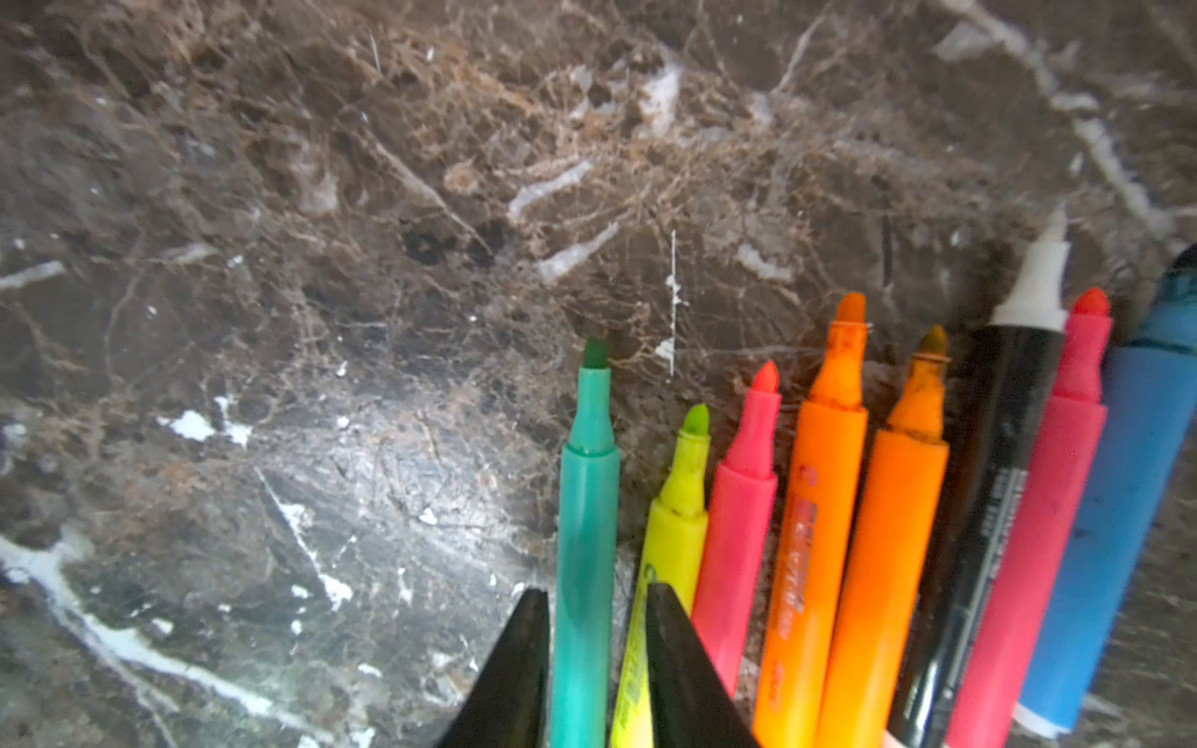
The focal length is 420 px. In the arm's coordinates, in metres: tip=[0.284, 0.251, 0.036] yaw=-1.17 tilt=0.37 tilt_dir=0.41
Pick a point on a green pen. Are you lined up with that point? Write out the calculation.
Green pen: at (587, 492)
Going straight down, the gripper lands at: (598, 590)
Error right in the image ≈ -0.003 m
Error up in the image ≈ 0.023 m
Image right, in the arm's axes = (cos(yaw), sin(yaw)) = (cos(-1.17), sin(-1.17)) = (0.390, -0.921)
Image up, in the arm's axes = (-sin(yaw), cos(yaw)) = (0.921, 0.390)
Move = error right × image right + error up × image up = -0.003 × (0.390, -0.921) + 0.023 × (0.921, 0.390) = (0.020, 0.012) m
Goal = tip + move = (0.284, 0.251) + (0.020, 0.012) = (0.304, 0.263) m
Length of the move = √(0.020² + 0.012²) = 0.023 m
Lined up (within 0.02 m)? 0.023 ≥ 0.02, so no
